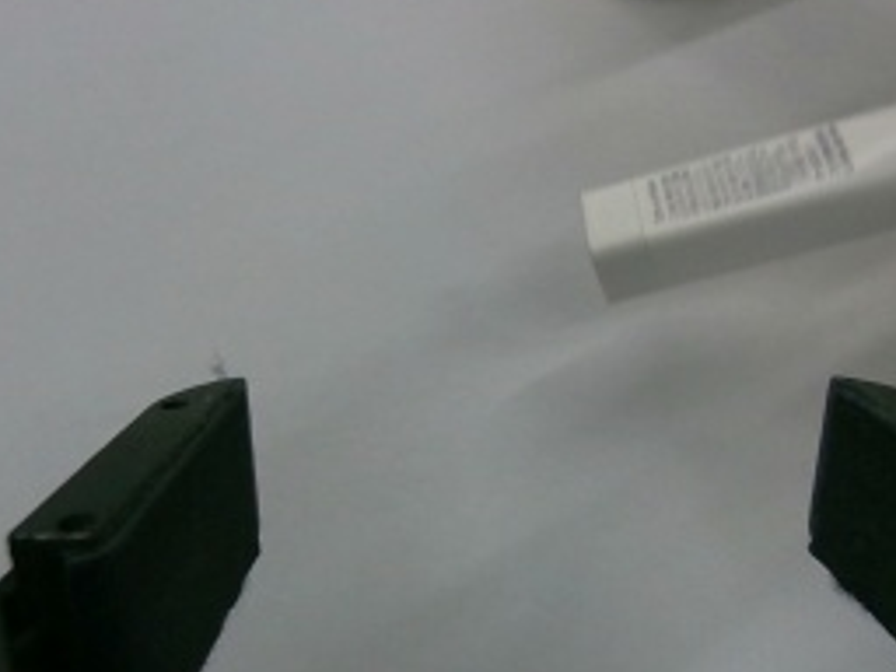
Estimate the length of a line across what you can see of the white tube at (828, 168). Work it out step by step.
Actual size ≈ 2.3 cm
Opposite edges: (815, 126), (849, 236)
Size in pixels = √((849 - 815)² + (236 - 126)²) = 115 px
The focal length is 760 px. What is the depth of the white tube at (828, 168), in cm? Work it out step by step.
Depth = focal length · actual size / size in pixels = 760 · 2.3 / 115 = 15.2 cm
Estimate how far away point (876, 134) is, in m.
0.143
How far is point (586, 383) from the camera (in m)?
0.195
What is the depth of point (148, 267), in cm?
21.3
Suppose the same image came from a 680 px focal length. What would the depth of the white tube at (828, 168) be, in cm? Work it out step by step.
Depth = focal length · actual size / size in pixels = 680 · 2.3 / 115 = 13.6 cm
